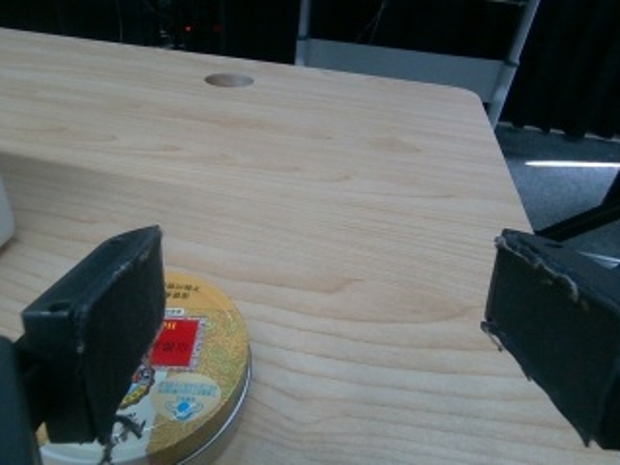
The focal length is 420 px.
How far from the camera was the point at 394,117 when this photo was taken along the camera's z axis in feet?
1.22

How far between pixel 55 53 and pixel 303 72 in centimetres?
27.7

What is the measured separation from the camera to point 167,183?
0.25 meters

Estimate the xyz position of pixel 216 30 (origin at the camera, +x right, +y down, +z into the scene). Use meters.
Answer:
(-0.335, -0.722, 1.475)

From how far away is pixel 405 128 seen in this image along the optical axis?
0.35 meters

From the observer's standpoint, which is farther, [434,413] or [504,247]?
[434,413]

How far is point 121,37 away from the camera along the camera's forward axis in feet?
4.54

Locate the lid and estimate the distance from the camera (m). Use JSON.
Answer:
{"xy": [183, 374], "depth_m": 0.119}

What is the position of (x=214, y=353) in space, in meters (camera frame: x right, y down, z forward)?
(-0.029, 0.037, 0.127)

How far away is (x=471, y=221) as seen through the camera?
247 millimetres

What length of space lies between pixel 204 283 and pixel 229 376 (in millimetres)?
41

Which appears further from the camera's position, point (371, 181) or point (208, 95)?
point (208, 95)

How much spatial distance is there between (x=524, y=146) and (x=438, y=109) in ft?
5.00

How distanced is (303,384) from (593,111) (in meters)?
1.89

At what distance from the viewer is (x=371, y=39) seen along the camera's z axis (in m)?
1.42

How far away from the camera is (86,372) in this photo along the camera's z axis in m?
0.06

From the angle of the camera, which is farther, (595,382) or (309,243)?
(309,243)

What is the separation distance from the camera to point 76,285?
0.215 feet
